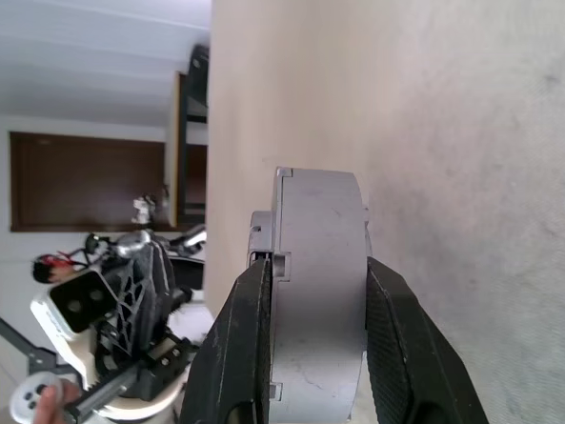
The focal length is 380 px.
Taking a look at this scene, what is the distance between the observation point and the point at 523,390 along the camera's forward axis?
0.390ft

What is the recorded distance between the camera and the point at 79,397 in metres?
0.198

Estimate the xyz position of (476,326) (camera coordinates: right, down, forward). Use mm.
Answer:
(69, 41, 135)

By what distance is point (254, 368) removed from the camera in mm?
63

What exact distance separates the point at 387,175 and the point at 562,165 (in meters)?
0.083

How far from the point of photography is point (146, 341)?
0.704ft

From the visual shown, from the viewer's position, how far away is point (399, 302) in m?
0.078

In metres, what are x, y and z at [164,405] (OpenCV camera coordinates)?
(-0.079, 0.129, 0.246)

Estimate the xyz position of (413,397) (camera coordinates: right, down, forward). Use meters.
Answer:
(0.021, 0.031, 0.062)

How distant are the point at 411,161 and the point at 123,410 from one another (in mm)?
225

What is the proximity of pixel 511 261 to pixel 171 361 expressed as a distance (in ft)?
0.621

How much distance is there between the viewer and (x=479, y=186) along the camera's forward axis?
0.137 metres

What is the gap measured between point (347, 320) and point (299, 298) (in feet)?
0.041

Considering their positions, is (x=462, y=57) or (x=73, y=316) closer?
(x=462, y=57)

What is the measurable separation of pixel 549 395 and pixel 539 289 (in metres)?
0.031

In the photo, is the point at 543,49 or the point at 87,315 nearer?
the point at 543,49

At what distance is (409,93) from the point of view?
175 millimetres

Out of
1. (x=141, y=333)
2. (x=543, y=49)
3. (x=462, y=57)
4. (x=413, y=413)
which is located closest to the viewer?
(x=413, y=413)

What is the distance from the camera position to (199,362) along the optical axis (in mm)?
66

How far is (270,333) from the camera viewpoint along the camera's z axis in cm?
9.1

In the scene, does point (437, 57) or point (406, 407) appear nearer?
point (406, 407)

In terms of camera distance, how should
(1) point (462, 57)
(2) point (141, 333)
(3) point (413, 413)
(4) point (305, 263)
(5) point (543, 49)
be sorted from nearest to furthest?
(3) point (413, 413) → (4) point (305, 263) → (5) point (543, 49) → (1) point (462, 57) → (2) point (141, 333)

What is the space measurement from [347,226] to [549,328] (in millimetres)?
70
